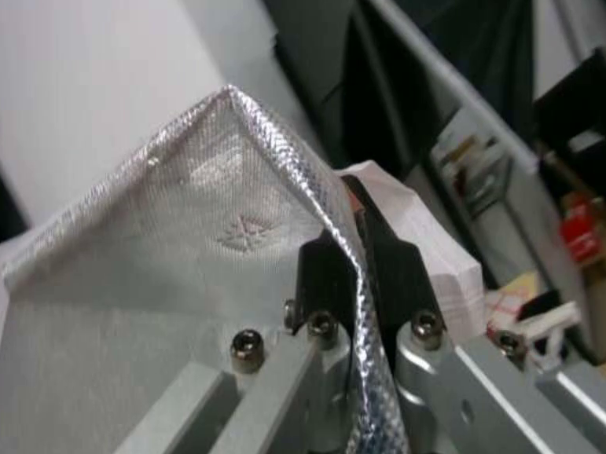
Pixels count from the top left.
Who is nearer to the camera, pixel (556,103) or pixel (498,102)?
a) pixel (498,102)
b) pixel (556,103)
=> a)
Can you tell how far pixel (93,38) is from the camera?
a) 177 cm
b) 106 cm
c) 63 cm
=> b)
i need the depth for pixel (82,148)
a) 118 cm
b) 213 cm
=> a)
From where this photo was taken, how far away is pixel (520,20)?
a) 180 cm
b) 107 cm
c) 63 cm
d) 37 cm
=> b)
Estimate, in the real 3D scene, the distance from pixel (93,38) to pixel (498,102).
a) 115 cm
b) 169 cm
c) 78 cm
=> a)
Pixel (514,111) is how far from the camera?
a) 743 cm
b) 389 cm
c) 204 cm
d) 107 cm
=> d)
